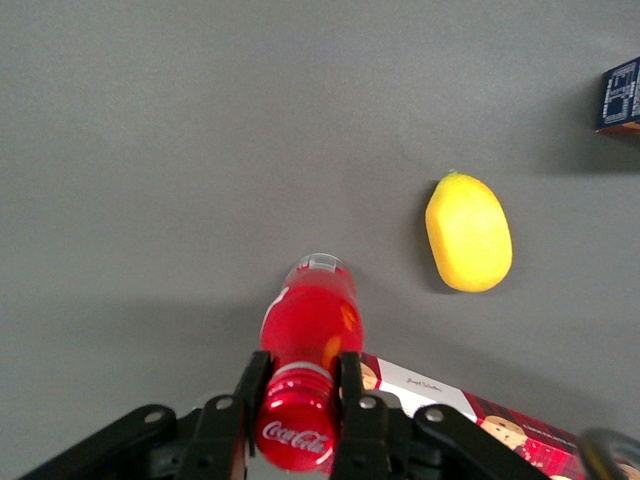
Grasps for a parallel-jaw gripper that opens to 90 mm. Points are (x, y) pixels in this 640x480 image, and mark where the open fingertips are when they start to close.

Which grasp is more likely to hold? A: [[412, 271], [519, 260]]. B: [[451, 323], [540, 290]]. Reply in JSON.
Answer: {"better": "A", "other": "misses"}

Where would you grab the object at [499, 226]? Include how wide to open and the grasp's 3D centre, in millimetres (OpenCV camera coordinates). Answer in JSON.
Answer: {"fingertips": [[413, 245], [507, 218]], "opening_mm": 71, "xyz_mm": [100, -6, 282]}

